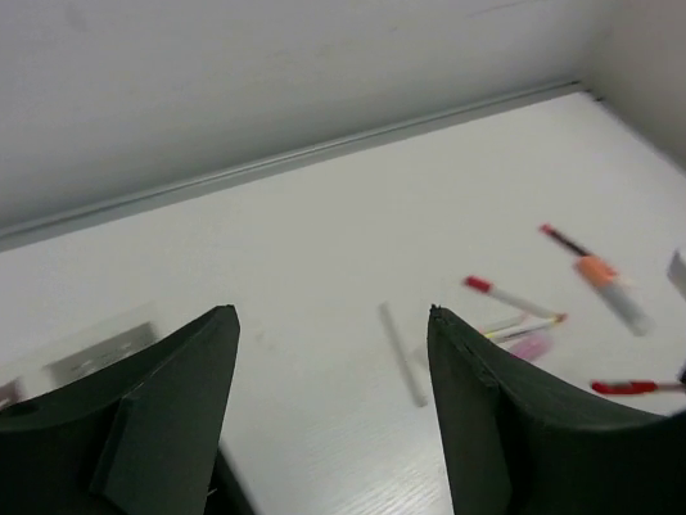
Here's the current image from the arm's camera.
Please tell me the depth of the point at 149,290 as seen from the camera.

0.547 m or so.

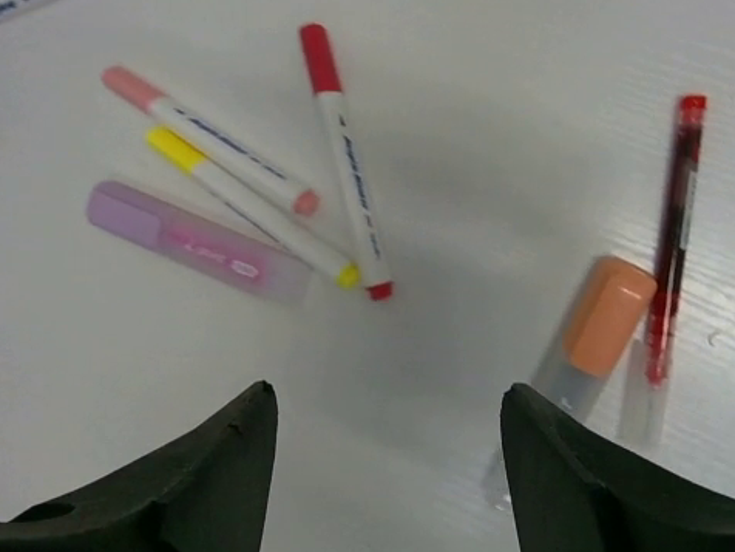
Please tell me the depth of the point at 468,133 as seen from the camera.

0.256 m or so.

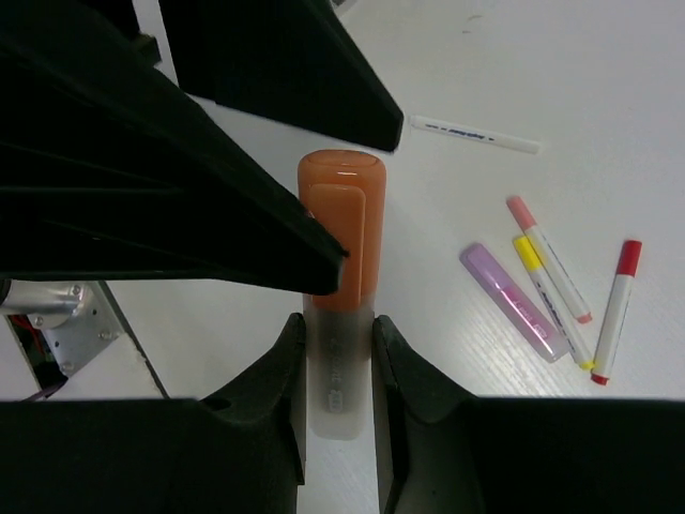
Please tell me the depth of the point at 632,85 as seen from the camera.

0.368 m or so.

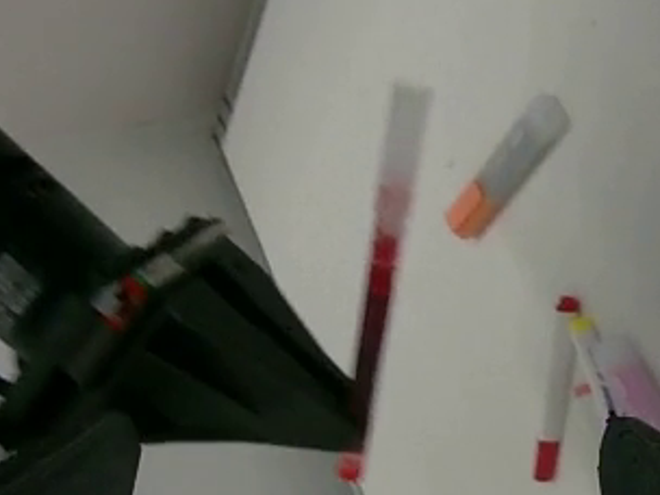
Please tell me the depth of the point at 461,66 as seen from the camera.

0.550 m or so.

